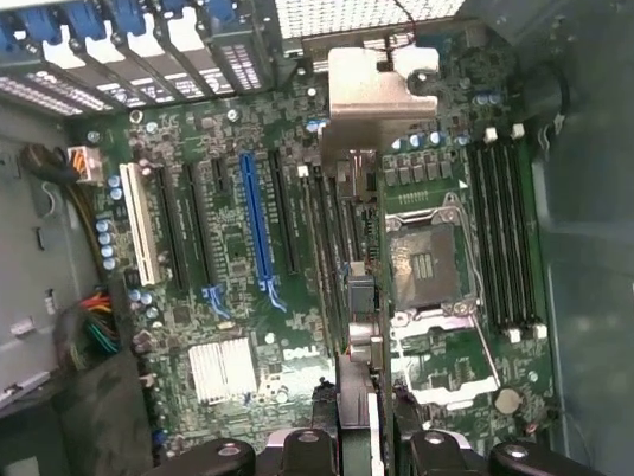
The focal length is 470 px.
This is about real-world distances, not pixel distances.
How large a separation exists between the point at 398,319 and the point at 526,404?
0.406 ft

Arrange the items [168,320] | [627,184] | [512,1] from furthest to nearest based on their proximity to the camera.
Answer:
[168,320]
[512,1]
[627,184]

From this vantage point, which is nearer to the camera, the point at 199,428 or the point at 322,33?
the point at 322,33

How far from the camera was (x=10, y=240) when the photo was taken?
0.859ft

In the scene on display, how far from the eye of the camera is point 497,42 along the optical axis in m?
0.336

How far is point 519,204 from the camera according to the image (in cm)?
34.0

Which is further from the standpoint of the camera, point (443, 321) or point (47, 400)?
point (443, 321)

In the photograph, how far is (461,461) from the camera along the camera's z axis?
9.4 cm

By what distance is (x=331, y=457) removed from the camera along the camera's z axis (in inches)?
3.72

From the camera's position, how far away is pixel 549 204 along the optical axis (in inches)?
12.92

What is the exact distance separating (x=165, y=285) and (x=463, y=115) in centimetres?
25.2

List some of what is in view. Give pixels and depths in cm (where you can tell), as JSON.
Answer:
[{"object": "blue slot clips", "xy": [129, 14], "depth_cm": 21.9}, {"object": "gpu", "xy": [362, 264]}]

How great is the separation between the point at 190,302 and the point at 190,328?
0.064ft

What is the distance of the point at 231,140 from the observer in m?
0.342

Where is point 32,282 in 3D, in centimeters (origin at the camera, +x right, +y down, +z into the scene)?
(-16.4, 2.6, 27.5)

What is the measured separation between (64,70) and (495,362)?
0.340 meters

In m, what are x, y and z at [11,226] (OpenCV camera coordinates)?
(-0.169, -0.006, 0.265)

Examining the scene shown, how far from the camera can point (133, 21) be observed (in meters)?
0.222
